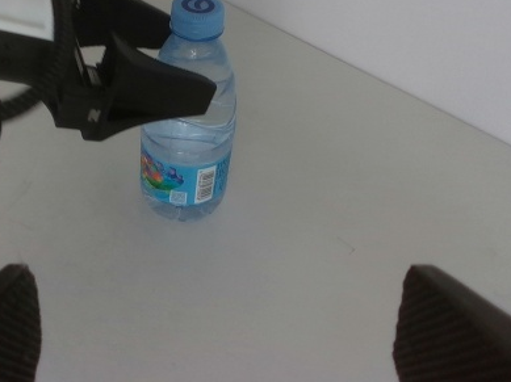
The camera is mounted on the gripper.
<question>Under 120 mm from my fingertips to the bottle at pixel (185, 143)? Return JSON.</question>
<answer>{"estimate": false}</answer>
